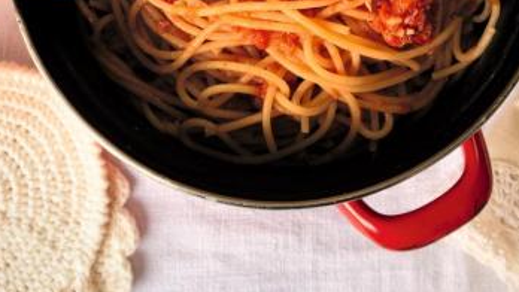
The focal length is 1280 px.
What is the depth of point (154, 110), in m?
0.552
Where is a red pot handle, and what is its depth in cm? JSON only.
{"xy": [434, 210], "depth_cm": 52.5}
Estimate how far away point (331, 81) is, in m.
0.537
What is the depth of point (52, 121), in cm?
58.0
